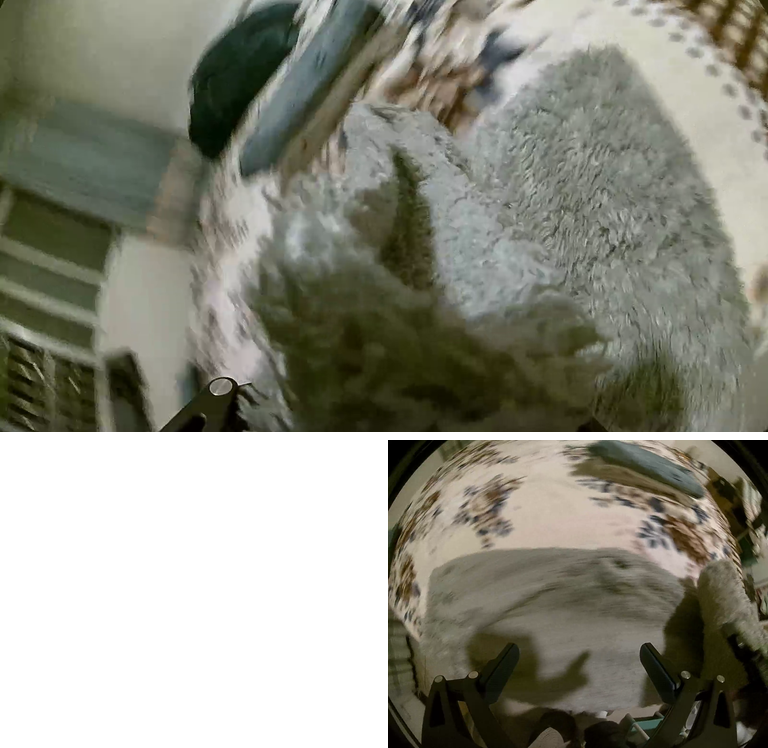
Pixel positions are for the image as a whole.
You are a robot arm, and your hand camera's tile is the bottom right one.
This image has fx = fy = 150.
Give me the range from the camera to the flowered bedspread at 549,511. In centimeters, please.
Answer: 23 centimeters
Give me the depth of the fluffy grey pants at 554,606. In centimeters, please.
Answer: 20 centimeters
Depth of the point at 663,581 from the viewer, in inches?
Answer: 8 inches
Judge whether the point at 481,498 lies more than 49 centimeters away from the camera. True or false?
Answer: false
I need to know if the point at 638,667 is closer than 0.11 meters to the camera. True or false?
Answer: false
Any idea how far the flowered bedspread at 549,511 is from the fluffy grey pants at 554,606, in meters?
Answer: 0.18 meters
